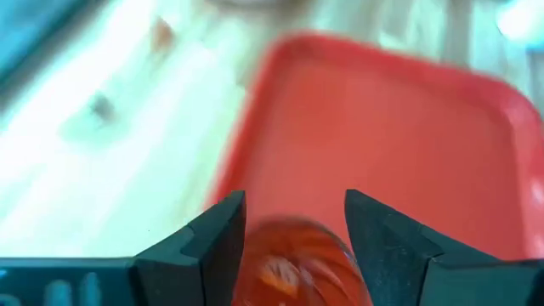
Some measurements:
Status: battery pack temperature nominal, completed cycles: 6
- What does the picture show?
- Two dark gripper fingers are on either side of a shiny reddish-brown object, with a red tray behind it on a pale surface.
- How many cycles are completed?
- 6 cycles
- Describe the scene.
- A blurry close-up shows a red tray with a raised rim on a pale, brightly lit wood-look surface. Two dark gripper fingers reach in from the bottom, with a shiny reddish-brown round object between them. A dark bluish shape is in the top left corner.
- Give me the range from the camera to the point located at (x=297, y=265). Measure in centimeters. A rough figure will do. Answer in JSON.
- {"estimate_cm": 27}
- How far does the camera sit from the point at (x=50, y=238) in centimeters? A rough figure will do. Answer in JSON.
- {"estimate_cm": 26}
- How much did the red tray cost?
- Can't tell from the photo.
- Depth-wise, how much farther is the point at (x=518, y=17) than the point at (x=211, y=127) in centimeters? A rough figure will do. Answer in JSON.
- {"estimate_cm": 9}
